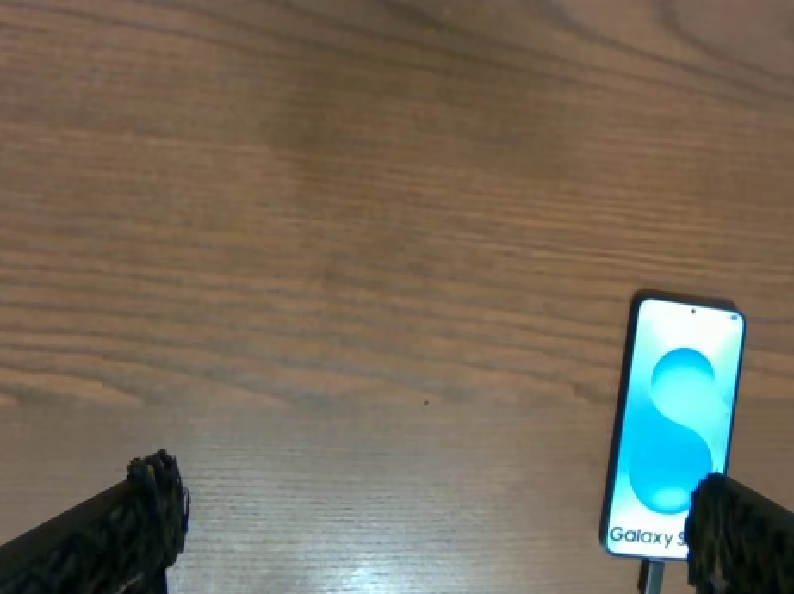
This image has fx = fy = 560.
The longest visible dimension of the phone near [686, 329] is 6 in.
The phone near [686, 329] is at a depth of 13 in.
